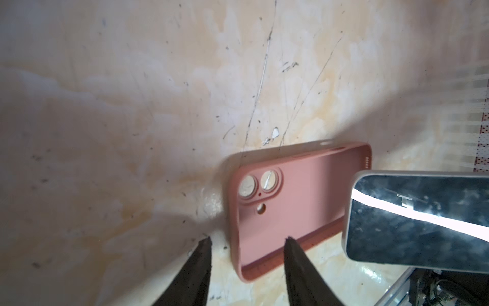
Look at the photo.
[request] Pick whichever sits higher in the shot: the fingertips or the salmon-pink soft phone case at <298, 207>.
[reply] The salmon-pink soft phone case at <298, 207>.
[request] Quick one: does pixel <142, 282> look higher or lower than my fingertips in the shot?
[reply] Lower.
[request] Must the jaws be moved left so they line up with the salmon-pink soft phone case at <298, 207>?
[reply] Nope.
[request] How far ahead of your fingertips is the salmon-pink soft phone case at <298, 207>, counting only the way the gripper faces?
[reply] Roughly 45 mm.
